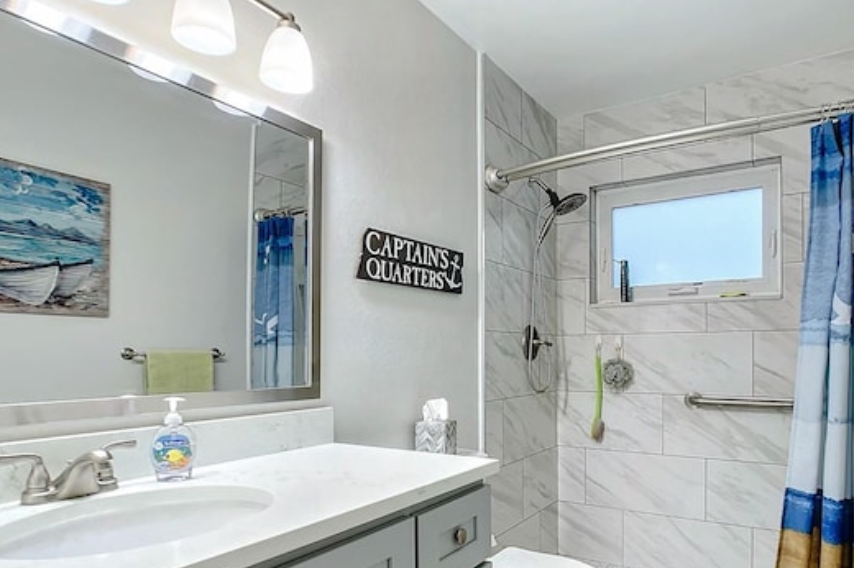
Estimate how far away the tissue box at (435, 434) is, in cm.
185.2
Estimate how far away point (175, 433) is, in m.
1.099
